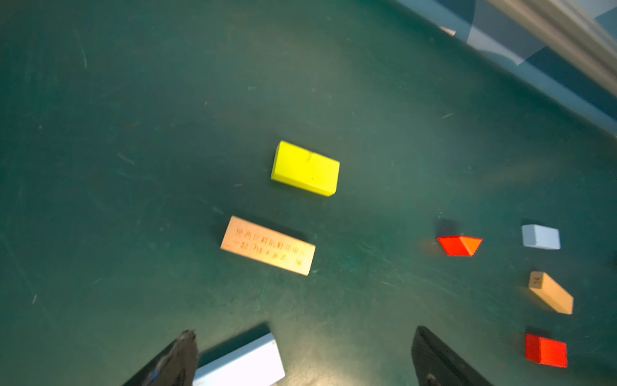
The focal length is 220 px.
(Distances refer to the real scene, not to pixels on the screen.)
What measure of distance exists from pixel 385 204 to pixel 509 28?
0.326m

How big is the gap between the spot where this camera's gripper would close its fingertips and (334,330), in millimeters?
117

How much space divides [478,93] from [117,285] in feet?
1.534

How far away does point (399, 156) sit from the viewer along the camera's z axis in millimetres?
248

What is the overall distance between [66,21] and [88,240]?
15.5 cm

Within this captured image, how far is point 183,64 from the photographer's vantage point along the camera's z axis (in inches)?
7.26

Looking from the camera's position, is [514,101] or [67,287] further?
[514,101]

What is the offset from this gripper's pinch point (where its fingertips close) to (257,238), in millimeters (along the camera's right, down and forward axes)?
(-39, -22, 76)

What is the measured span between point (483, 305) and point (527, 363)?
0.104 meters

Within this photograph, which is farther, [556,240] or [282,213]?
[556,240]

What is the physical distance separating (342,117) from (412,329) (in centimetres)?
21.8

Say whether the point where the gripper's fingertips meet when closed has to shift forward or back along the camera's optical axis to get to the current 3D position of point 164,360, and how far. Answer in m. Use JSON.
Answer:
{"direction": "back", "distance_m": 0.023}

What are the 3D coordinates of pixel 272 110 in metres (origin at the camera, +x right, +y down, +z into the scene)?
(-0.032, -0.080, 0.205)

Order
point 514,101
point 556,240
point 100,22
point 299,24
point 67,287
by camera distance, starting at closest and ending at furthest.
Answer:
1. point 67,287
2. point 100,22
3. point 299,24
4. point 556,240
5. point 514,101

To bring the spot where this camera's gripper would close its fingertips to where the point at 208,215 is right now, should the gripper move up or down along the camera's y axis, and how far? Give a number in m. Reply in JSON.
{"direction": "up", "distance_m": 0.039}

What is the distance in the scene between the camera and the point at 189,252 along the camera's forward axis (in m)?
0.164

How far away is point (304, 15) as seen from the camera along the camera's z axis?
235 millimetres

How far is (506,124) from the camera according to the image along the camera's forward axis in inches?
13.02

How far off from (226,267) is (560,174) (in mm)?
537

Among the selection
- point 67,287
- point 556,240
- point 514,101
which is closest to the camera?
point 67,287

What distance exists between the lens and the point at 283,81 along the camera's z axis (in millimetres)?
213

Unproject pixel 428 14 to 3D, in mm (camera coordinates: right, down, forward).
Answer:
(171, -244, 303)

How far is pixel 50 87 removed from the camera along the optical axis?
0.152 m

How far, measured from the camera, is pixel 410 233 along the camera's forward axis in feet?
0.781

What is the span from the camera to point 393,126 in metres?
0.253

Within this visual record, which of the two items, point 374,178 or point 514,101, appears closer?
point 374,178

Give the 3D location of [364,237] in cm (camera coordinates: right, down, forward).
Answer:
(5.9, 3.5, 21.7)
